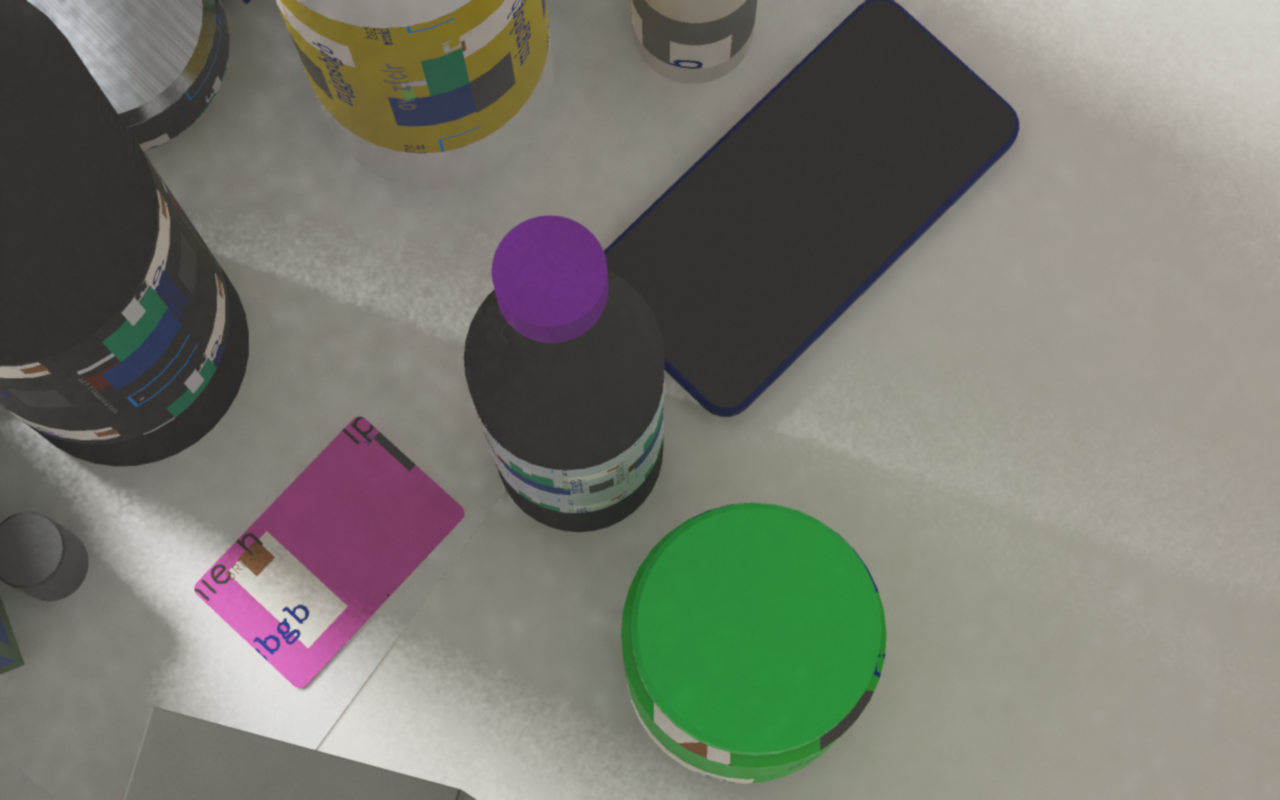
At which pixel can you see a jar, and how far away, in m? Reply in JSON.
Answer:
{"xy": [751, 641], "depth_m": 0.685}

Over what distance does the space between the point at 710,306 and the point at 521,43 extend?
12.4cm

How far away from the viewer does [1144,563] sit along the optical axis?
31.56 inches

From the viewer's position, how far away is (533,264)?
1.926ft

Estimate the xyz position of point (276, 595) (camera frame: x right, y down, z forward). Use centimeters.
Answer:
(-12.8, 6.9, 80.0)

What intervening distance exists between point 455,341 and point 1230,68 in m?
0.305

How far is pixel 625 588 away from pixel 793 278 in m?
0.127

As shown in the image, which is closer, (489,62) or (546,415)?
(546,415)

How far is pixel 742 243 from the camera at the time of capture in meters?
0.820

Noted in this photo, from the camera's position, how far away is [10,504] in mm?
809

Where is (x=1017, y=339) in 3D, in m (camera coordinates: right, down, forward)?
(0.137, -0.022, 0.820)

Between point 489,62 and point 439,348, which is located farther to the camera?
point 439,348

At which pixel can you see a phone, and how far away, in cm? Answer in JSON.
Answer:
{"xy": [809, 202], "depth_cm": 82.3}

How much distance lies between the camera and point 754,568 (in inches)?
27.14

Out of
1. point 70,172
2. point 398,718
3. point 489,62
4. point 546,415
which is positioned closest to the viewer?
point 70,172

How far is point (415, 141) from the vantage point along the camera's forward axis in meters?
0.782

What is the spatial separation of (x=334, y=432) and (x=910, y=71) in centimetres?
24.8

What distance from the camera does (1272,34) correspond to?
0.845m

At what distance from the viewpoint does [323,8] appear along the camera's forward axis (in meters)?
0.677
